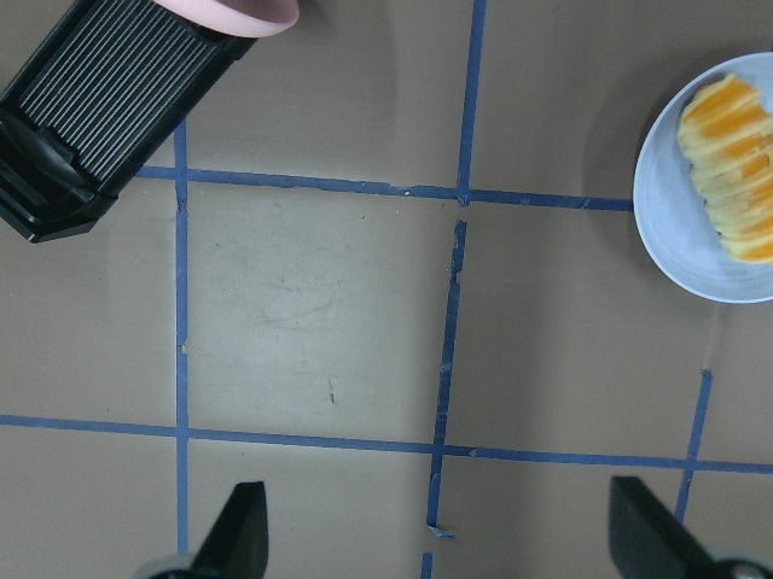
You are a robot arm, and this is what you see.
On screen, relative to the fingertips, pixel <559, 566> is lower.
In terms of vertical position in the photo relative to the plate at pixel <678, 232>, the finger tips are further down.
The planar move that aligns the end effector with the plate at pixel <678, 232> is 232 millimetres to the right and 72 millimetres up.
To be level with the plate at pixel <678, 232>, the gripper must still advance 331 millimetres.
